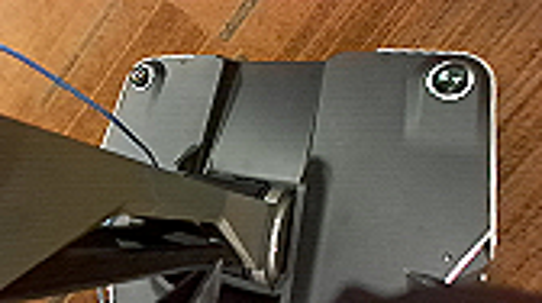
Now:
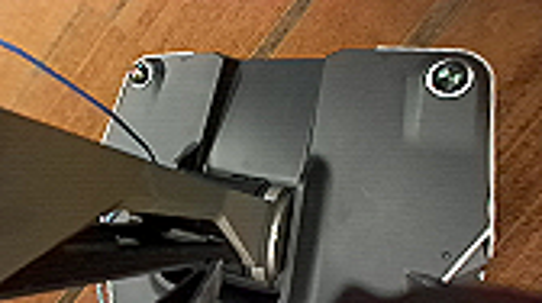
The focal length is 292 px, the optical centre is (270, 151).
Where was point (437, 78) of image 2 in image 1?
[437, 82]
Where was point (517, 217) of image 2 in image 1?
[517, 220]
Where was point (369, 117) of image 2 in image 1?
[370, 119]
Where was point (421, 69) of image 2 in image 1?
[421, 72]
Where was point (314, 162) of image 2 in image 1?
[314, 164]
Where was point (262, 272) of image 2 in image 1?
[263, 274]
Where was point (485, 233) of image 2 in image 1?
[487, 235]
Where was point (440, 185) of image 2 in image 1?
[441, 187]
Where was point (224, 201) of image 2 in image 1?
[224, 204]
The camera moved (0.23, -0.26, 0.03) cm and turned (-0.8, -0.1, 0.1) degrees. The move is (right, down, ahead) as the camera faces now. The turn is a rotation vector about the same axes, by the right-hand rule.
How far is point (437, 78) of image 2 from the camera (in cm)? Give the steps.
Match in image 1: (437, 82)
Lens distortion: small
With the camera's turn undone = (437, 82) rotated by (0.8, 0.1, -0.1) degrees = (438, 77)
Disparity in x = 438 - 437 = 1 px, too small to triangulate
Depth ~ 39.2 cm
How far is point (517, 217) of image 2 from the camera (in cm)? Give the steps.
Match in image 1: (517, 220)
Lens distortion: small
With the camera's turn undone = (517, 220) rotated by (0.8, 0.1, -0.1) degrees = (517, 215)
Disparity in y = 215 - 217 = -2 px, too small to triangulate
Depth ~ 55.1 cm
